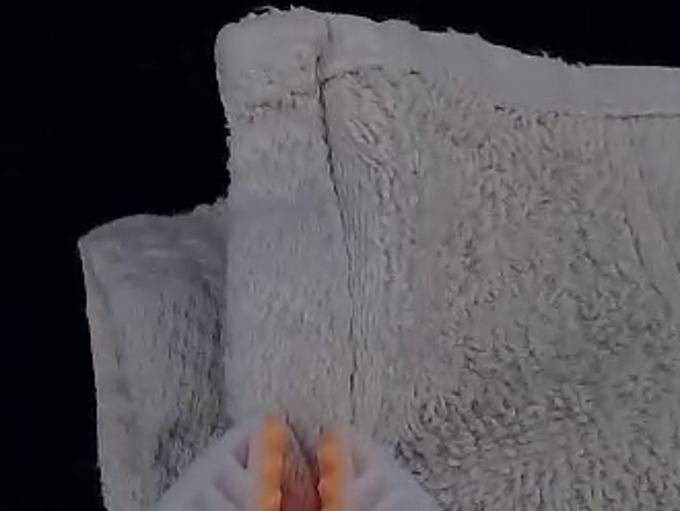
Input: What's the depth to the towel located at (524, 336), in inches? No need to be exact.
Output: about 6 in
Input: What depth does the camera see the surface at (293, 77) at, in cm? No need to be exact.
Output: about 15 cm
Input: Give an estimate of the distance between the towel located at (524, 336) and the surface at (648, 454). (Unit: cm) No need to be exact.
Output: about 2 cm
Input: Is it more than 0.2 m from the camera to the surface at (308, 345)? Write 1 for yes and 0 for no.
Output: 0
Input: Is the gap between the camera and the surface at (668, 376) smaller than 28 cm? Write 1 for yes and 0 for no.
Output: 1
